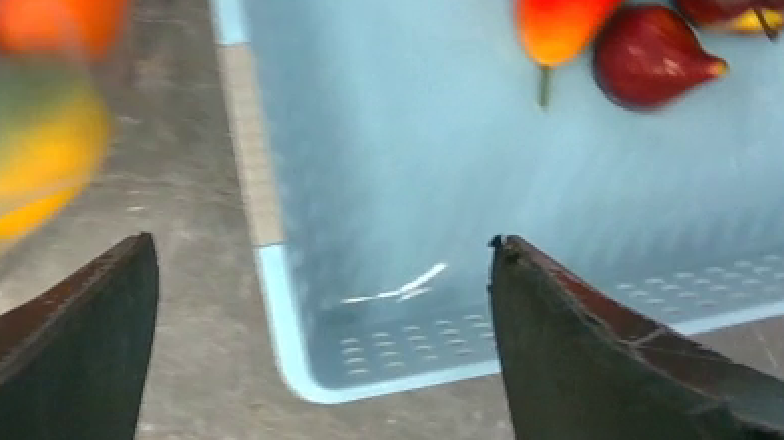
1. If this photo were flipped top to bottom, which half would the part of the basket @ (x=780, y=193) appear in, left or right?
right
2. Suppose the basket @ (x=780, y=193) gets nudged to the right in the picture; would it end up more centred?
no
